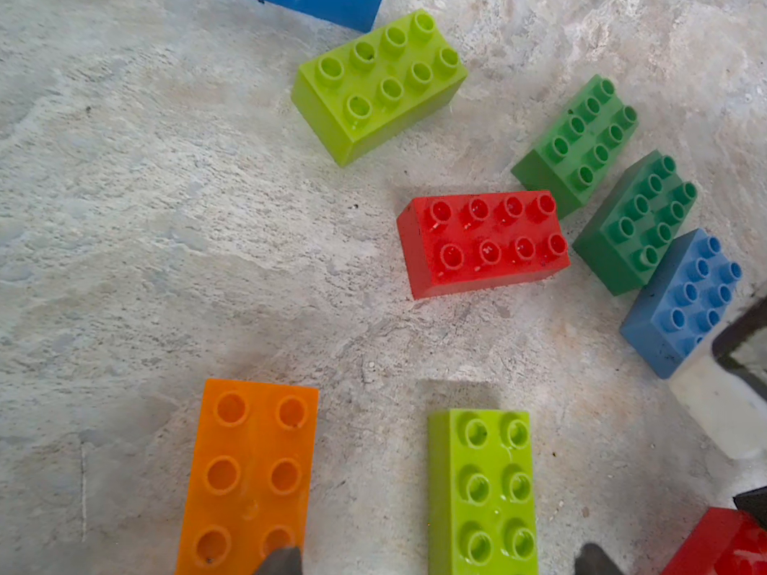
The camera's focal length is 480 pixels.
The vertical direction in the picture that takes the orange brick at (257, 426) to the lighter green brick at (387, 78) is up.
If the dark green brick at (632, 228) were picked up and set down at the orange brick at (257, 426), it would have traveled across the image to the left.
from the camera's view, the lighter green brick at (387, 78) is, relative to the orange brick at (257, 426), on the right.
